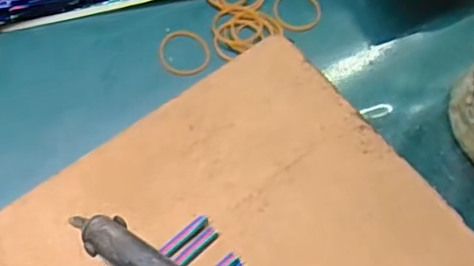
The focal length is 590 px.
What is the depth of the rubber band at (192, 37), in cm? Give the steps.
Edge pixels: (158, 53), (210, 53)
True span ≈ 3.3 cm
Span in pixels = 210 - 158 = 52 px
Distance from the camera = focal length × true span / span in pixels = 590 × 3.3 / 52 = 37.4 cm
